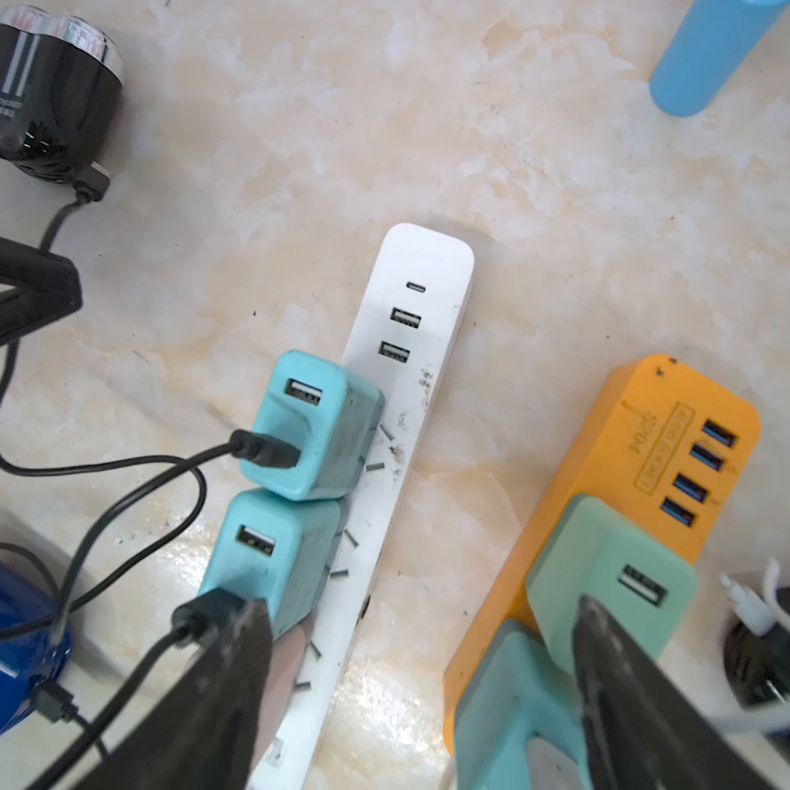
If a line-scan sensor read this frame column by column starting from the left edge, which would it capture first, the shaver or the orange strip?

the shaver

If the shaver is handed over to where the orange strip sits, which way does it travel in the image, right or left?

right

